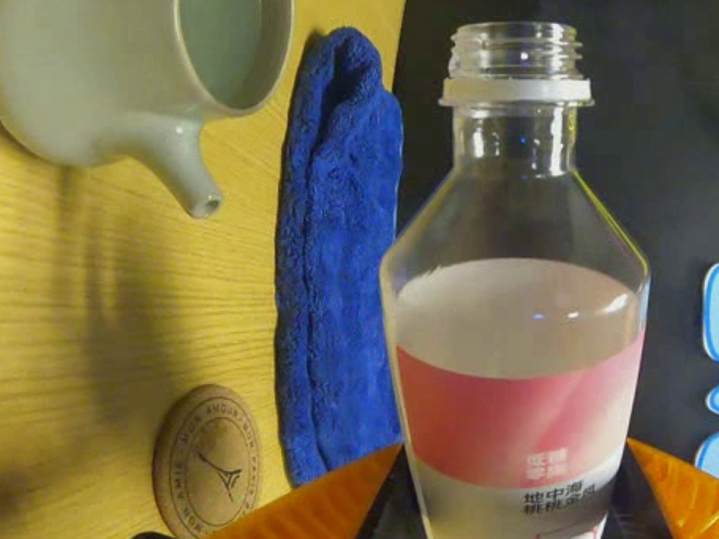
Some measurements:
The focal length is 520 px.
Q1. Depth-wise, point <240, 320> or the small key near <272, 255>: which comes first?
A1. The camera can't see the small key from here.

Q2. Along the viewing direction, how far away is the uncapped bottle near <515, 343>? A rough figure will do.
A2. 8 cm

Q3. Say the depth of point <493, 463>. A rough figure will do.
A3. 9 cm

